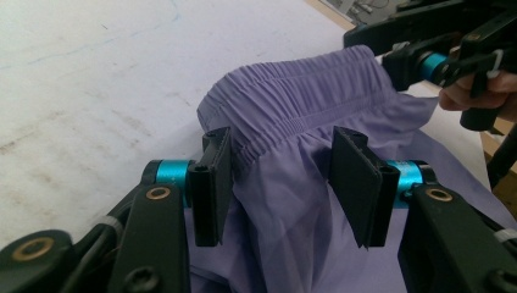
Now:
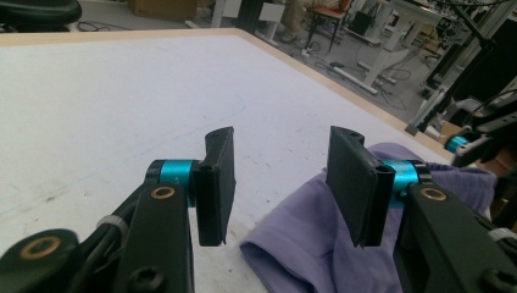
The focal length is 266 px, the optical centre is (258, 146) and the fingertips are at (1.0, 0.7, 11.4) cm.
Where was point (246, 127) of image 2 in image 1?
[179, 46]
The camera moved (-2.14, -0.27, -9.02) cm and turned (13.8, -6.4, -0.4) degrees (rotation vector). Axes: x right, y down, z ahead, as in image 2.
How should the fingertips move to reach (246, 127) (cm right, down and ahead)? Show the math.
In image 1: (179, 46)
Lens distortion: small
With the camera's turn undone = (179, 46) rotated by (-13.8, 6.4, 0.4) degrees = (214, 115)
Parallax in x = 214 - 246 = -32 px
Pixels from centre = 214 - 258 = -44 px
Depth = (focal length × move right - pixels from centre × move ahead) / parallax = (266 × (-2.14) - (-44) × (-9.02)) / (-32) = (-569.24 - 396.88) / (-32) = -966.12 / (-32) = 30.2 cm
Right of the camera = (x - centre x) × depth / focal length = (246 - 258) × 30.2 / 266 = -1.4 cm
Down from the camera = (y - centre y) × depth / focal length = (127 - 146) × 30.2 / 266 = -2.2 cm
From the fingertips = (right, down, depth) - fingertips = (-1.4, -2.2, 30.2) - (1.0, 0.7, 11.4) = (-2.4, -2.9, 18.8) cm
Would closing now pinch that exact spot? no
